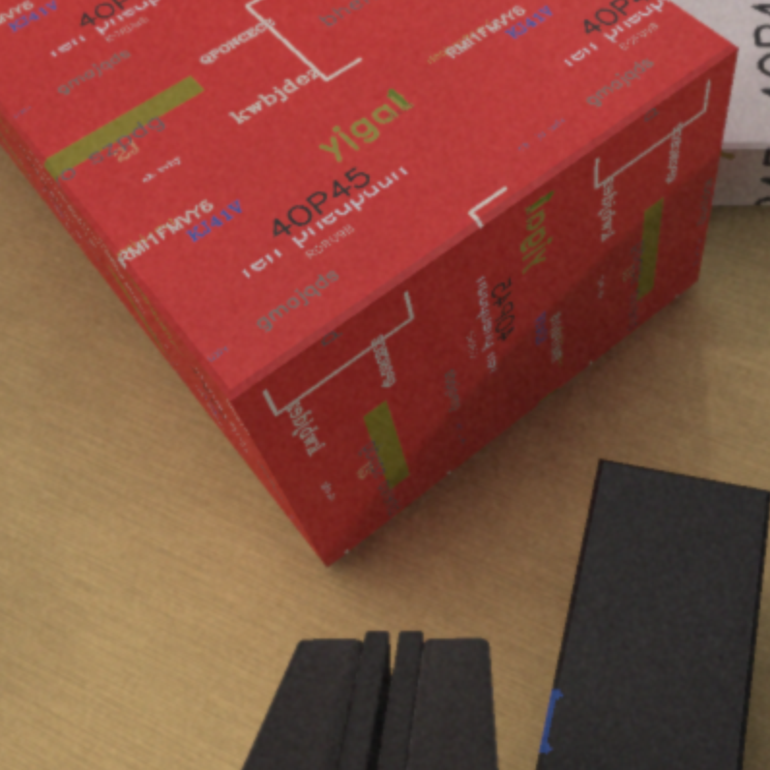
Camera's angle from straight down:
31 deg
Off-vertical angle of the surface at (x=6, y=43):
90 deg
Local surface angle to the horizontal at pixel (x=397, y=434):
90 deg
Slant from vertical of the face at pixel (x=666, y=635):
90 deg
